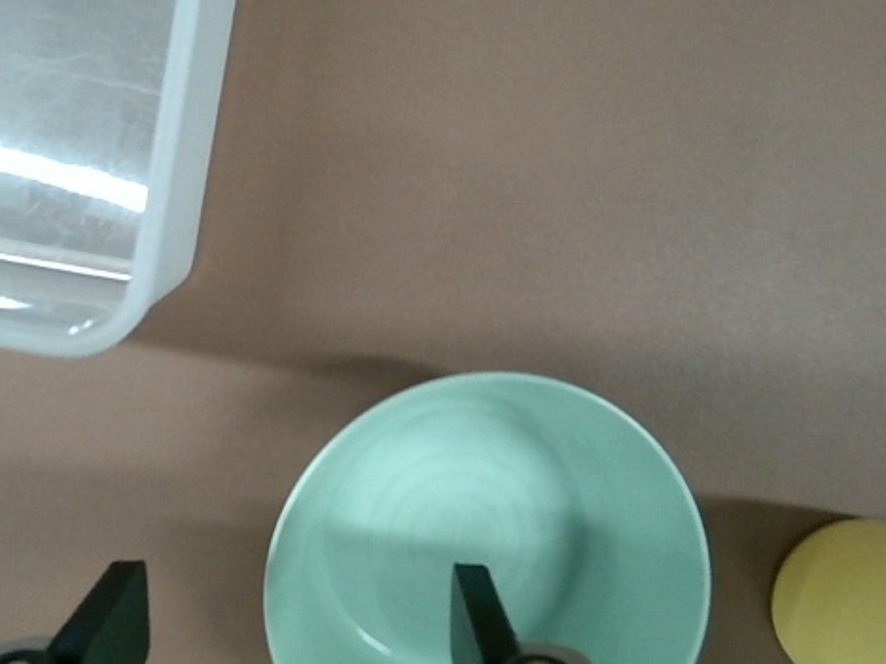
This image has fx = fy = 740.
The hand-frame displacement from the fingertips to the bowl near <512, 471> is 6.3 cm right, 1.7 cm up and 6.7 cm forward.
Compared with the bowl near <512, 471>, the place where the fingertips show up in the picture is lower.
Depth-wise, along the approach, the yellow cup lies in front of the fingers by 4.0 cm.
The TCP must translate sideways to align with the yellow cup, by 15.5 cm right.
